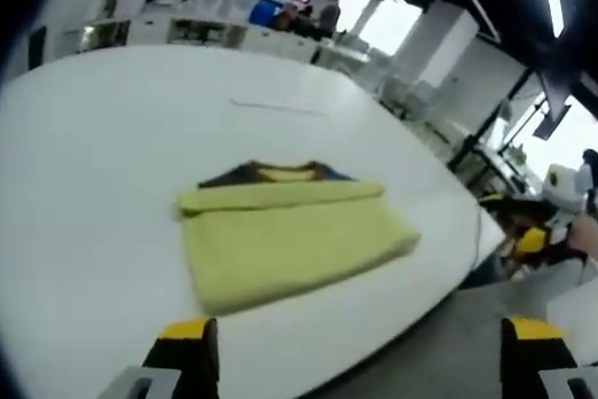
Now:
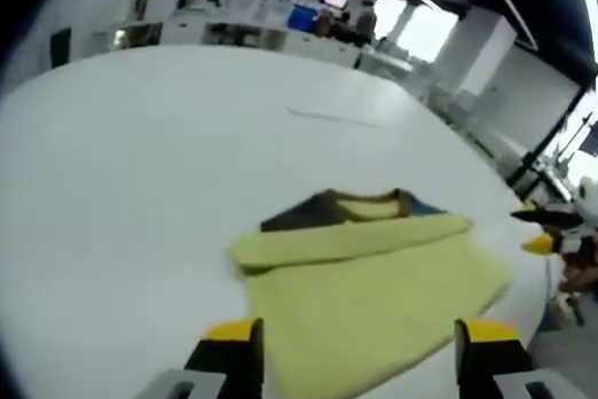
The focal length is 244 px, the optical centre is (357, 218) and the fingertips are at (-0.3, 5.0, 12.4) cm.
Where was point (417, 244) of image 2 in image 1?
[329, 202]
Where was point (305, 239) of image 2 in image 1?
[229, 193]
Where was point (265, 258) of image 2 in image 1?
[198, 205]
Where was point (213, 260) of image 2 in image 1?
[159, 210]
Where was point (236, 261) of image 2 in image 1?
[178, 206]
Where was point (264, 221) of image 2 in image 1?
[201, 182]
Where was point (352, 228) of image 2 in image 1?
[267, 187]
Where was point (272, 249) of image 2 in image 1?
[203, 199]
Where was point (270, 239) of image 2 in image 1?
[203, 193]
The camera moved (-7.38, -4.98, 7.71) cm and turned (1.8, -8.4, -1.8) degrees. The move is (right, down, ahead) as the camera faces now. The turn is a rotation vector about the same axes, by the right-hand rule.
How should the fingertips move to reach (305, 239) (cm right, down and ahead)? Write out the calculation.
Same point in image 1: (229, 193)
Lens distortion: too large to triangulate
Estimated depth ≈ 24.2 cm
Right of the camera ≈ -5.3 cm
Down from the camera ≈ 2.0 cm
Offset = (right, down, depth) − fingertips = (-5.3, 2.0, 24.2) − (-0.3, 5.0, 12.4) = (-5.0, -3.0, 11.8) cm
Is that point where the fingertips would close? no
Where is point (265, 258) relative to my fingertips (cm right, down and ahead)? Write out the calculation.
Same point in image 1: (198, 205)
Lens distortion: too large to triangulate
Estimated depth ≈ 20.7 cm
Right of the camera ≈ -8.4 cm
Down from the camera ≈ 3.6 cm
Offset = (right, down, depth) − fingertips = (-8.4, 3.6, 20.7) − (-0.3, 5.0, 12.4) = (-8.1, -1.4, 8.3) cm
Is that point where the fingertips would close? no
